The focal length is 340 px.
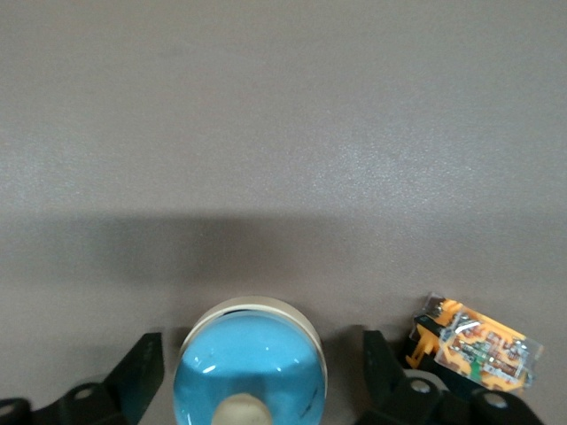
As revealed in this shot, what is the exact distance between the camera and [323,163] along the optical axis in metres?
0.148

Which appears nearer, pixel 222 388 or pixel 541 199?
pixel 222 388

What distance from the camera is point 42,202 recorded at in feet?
0.496

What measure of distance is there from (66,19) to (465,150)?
0.602 ft

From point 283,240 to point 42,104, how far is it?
0.123 metres

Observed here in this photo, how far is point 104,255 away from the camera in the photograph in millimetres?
151

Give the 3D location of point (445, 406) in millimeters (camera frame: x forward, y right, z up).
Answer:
(100, 47, -57)

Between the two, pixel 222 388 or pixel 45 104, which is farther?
pixel 45 104

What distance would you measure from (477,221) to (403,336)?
5.9 centimetres

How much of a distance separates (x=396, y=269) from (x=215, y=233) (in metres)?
0.080

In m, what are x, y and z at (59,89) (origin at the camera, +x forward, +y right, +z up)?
(0.150, -0.100, 0.055)

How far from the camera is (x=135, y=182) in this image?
150mm

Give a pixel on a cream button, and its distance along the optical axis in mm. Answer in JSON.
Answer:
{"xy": [242, 411], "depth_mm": 107}

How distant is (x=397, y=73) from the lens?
147mm

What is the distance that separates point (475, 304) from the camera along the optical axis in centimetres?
14.7

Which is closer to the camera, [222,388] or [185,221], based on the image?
[222,388]

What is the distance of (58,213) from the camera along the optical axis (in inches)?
5.95

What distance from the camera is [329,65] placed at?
14.7cm
